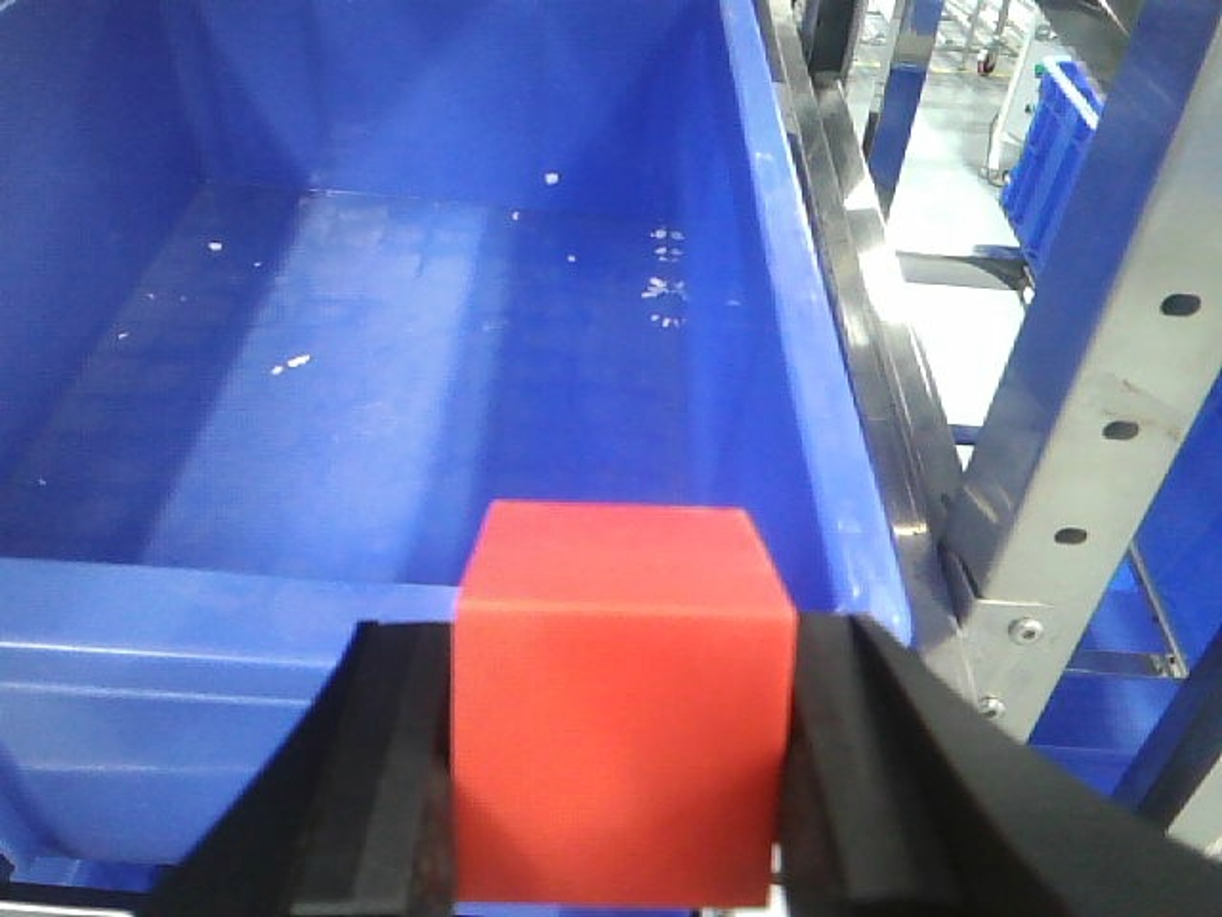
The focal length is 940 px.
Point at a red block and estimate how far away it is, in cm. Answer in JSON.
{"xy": [625, 631], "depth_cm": 9.2}
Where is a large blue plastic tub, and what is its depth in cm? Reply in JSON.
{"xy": [363, 268], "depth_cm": 56.4}
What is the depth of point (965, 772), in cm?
8.5
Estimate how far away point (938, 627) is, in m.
0.388
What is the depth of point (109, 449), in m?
0.442
